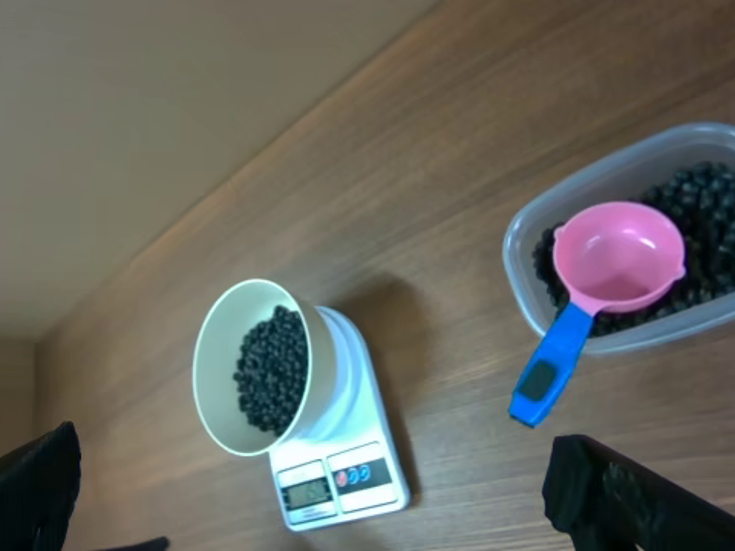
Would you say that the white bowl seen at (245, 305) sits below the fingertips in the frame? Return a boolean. False.
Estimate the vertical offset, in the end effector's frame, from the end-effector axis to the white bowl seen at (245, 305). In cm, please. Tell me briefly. Go 18.1 centimetres down.
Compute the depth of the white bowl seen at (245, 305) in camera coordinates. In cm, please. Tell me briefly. It's about 53.5 centimetres away.
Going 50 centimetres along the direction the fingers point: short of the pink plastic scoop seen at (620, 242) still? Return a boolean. false
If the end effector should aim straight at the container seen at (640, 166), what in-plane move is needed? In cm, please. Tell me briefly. 20.9 centimetres right and 0.2 centimetres up in the tool frame.
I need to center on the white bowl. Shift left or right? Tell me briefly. Should be left.
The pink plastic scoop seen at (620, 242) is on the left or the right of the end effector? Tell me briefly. right
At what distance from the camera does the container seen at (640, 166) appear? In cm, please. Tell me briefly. Maybe 32.5 centimetres.
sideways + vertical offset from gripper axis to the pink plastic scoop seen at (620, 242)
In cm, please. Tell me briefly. It's 20.3 centimetres right and 4.9 centimetres down.
